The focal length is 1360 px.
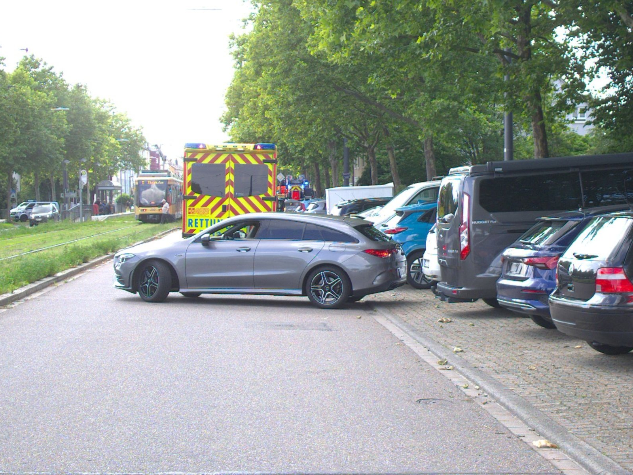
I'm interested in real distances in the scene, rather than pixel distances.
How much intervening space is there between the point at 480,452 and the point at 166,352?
603 centimetres

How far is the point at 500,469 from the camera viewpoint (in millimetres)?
7951

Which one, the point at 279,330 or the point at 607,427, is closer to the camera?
the point at 607,427

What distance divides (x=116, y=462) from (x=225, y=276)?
41.8 feet

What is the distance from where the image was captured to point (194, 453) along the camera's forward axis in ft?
27.8

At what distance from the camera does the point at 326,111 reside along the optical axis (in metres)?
60.1

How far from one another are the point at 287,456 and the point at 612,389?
3.82 metres

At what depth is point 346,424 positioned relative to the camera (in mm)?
9666

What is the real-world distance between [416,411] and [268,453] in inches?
83.4

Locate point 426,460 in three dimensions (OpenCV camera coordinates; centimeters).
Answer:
(67, 136, 829)

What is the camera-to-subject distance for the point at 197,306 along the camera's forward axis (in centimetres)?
2032

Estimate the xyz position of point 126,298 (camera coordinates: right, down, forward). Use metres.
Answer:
(-3.03, 0.97, 21.62)

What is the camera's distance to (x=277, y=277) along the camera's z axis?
2064 centimetres

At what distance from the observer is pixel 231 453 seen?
8487mm

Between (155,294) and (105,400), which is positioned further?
(155,294)

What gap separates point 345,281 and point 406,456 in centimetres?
1202

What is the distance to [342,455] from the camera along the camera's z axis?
334 inches

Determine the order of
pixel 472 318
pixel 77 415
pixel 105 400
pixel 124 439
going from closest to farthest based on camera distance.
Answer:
pixel 124 439
pixel 77 415
pixel 105 400
pixel 472 318

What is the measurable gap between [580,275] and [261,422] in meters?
3.97

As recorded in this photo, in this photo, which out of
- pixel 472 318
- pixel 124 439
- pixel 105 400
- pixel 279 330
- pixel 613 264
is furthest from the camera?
pixel 472 318

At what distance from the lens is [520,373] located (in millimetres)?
12222

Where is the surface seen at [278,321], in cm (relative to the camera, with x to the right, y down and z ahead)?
(-50, 111, 1794)

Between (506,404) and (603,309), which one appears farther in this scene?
(603,309)
